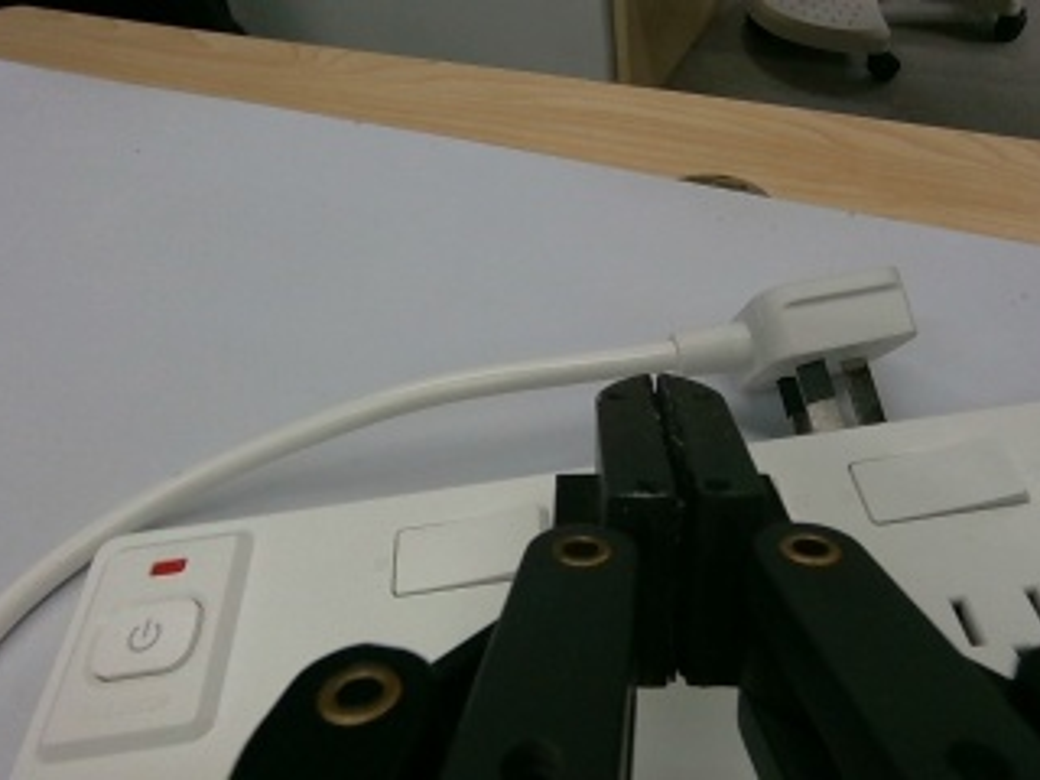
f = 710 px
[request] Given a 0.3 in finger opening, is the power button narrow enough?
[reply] No
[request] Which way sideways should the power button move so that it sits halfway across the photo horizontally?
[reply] Right
